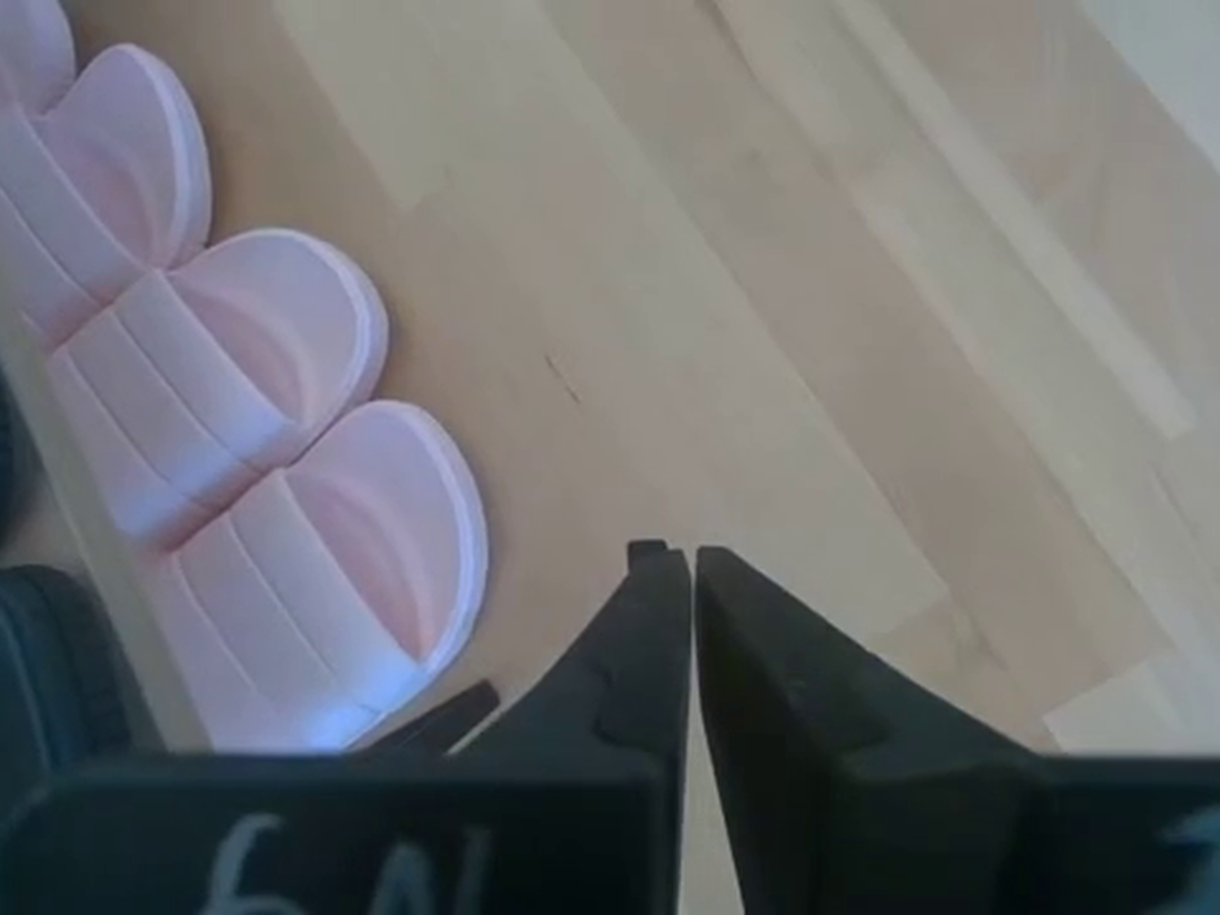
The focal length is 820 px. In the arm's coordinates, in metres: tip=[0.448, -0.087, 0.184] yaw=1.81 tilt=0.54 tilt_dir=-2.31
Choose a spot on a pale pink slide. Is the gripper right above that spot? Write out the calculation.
Pale pink slide: at (212, 369)
Spot straight below the gripper: (819, 548)
Error right in the picture ≈ -0.235 m
Error up in the picture ≈ 0.069 m
Picture right, in the arm's axes = (cos(yaw), sin(yaw)) = (cos(1.81), sin(1.81)) = (-0.237, 0.972)
Picture up, in the arm's axes = (-sin(yaw), cos(yaw)) = (-0.972, -0.237)
Move = error right * picture right + error up * picture up = -0.235 * (-0.237, 0.972) + 0.069 * (-0.972, -0.237) = (-0.011, -0.245) m
Goal = tip + move = (0.448, -0.087) + (-0.011, -0.245) = (0.437, -0.332) m
Length of the move = sqrt((-0.011)^2 + (-0.245)^2) = 0.245 m
Lined up (within 0.02 m)? 0.245 >= 0.02, so no
